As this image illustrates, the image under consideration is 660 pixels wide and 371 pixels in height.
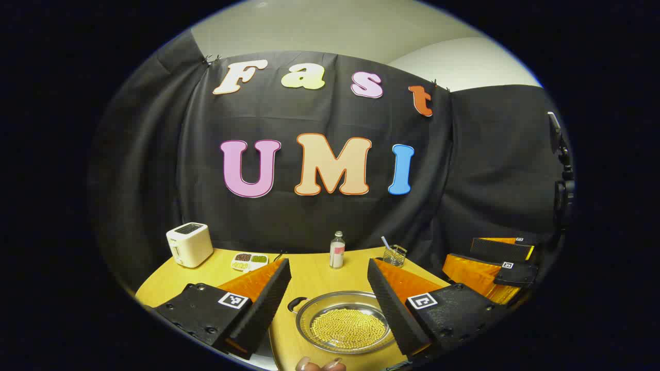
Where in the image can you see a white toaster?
[188, 245]

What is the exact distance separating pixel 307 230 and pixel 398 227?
466mm

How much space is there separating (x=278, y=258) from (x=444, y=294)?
721 millimetres

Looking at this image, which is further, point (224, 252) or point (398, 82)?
point (398, 82)

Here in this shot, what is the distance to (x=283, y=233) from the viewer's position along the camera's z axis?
0.724 metres

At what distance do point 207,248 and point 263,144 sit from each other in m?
0.605

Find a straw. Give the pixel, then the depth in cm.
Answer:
(385, 242), 63.3 cm

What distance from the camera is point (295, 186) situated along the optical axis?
0.704m

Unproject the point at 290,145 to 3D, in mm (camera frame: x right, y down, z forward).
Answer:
(-177, -220, 687)

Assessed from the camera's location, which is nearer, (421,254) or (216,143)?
(216,143)

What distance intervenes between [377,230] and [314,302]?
1.862ft

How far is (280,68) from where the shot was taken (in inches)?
25.67

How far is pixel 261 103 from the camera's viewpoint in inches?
25.98

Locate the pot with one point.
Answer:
[347, 322]

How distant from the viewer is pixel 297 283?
482 mm

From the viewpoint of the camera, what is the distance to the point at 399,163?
77.3 cm

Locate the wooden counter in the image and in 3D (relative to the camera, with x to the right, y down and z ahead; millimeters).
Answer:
(314, 278), at (-57, 370, 523)

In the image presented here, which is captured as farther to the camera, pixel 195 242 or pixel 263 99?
pixel 263 99

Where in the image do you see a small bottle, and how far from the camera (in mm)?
[337,249], 595 mm

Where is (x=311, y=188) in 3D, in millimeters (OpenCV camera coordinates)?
(-81, -7, 709)

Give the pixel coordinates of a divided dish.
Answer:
(249, 260)

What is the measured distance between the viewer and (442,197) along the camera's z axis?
798 mm

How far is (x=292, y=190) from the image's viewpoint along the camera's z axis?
2.316 ft
